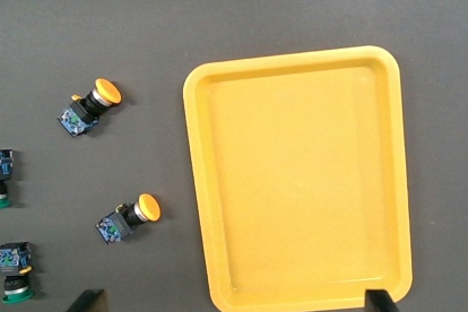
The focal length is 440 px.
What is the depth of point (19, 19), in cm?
57.1
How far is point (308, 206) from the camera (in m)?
0.584
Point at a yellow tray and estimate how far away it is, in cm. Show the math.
Position in the image: (299, 178)
Endpoints: (288, 54), (315, 311)
Size in pixels = √((315 - 288)² + (311 - 54)²) = 258 px
Physical size ≈ 33.4 cm
Depth = focal length · physical size / size in pixels = 440 · 33.4 / 258 = 57.0 cm
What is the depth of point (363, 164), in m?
0.573
